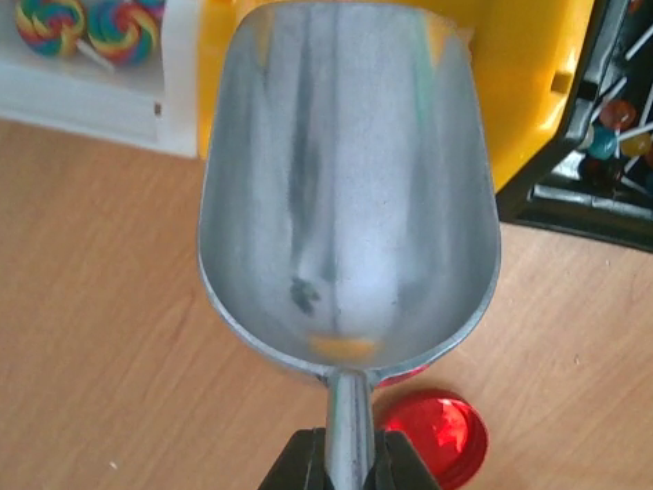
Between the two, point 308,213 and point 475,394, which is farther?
point 475,394

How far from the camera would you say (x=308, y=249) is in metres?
0.111

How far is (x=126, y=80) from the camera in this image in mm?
208

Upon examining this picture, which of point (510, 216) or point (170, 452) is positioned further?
point (170, 452)

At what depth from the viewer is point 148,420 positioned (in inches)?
11.10

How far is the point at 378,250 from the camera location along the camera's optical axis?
0.364ft

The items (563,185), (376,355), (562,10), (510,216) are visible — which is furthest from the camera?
(563,185)

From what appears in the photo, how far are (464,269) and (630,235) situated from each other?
176 millimetres

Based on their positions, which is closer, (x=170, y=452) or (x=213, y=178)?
(x=213, y=178)

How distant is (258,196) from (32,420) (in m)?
0.234

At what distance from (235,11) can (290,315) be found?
104mm

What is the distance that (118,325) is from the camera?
267mm

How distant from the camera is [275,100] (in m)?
0.128

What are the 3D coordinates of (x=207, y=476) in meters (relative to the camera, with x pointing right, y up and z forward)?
(-0.066, -0.128, 0.295)

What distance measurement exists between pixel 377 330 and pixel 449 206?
3.1 centimetres

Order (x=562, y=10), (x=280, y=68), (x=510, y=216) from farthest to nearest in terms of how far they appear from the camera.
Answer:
1. (x=510, y=216)
2. (x=562, y=10)
3. (x=280, y=68)

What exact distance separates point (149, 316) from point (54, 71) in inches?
4.70

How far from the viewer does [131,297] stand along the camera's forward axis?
26.5 cm

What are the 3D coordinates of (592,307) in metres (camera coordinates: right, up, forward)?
(0.148, -0.034, 0.292)

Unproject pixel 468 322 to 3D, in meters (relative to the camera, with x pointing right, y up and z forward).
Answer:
(0.026, -0.014, 0.096)

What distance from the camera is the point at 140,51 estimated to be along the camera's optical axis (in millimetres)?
229

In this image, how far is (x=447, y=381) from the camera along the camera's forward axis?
294mm
